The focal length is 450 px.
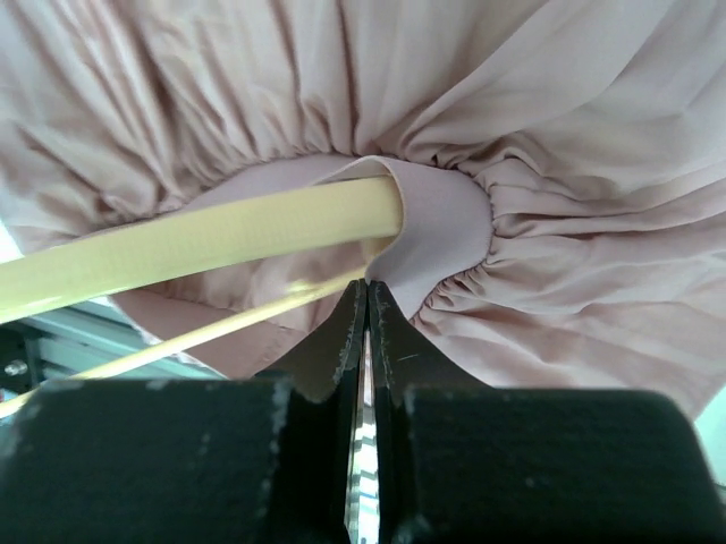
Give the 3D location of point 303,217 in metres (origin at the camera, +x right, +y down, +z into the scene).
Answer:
(-0.023, -0.019, 0.149)

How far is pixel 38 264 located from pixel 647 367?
24.8cm

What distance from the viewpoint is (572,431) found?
38mm

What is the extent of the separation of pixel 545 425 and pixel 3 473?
45 millimetres

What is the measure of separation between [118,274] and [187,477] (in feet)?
0.42

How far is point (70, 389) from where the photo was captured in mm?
39

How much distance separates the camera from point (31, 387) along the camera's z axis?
0.40m

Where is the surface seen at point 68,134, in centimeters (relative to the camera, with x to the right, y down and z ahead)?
(-16.3, -7.4, 23.7)

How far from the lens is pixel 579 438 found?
0.04 m

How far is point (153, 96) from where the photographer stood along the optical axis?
218 millimetres

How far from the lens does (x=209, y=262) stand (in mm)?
145

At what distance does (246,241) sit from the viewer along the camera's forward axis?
0.482 feet

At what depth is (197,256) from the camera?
0.14m

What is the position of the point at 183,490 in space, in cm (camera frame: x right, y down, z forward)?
(-1.5, 1.8, 3.6)

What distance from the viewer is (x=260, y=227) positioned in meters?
0.15
